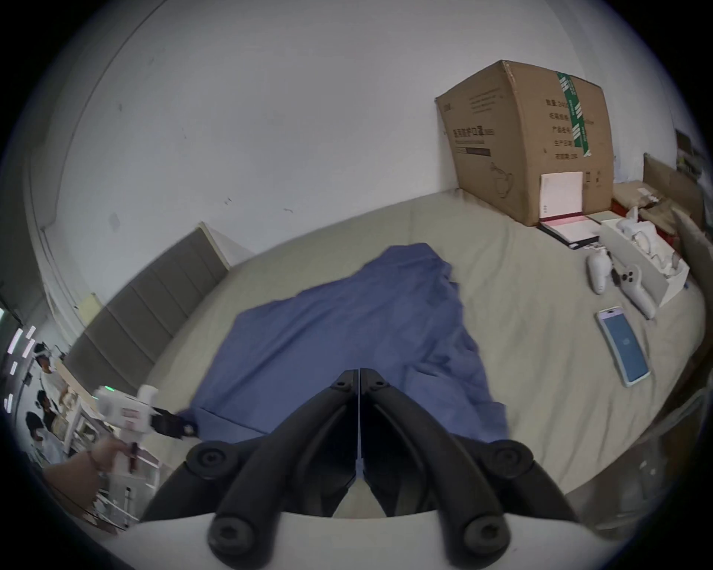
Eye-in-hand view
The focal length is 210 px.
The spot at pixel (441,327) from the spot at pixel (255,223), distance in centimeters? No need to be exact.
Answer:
about 118cm
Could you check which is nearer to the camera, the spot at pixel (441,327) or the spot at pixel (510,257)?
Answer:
the spot at pixel (441,327)
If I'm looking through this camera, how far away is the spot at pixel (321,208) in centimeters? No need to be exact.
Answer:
about 109cm
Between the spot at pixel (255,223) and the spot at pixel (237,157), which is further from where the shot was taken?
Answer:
the spot at pixel (255,223)
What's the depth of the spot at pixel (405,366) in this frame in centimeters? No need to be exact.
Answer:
about 30cm
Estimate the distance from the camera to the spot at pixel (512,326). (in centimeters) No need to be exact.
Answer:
about 28cm
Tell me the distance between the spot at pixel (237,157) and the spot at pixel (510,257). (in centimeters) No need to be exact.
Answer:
about 130cm
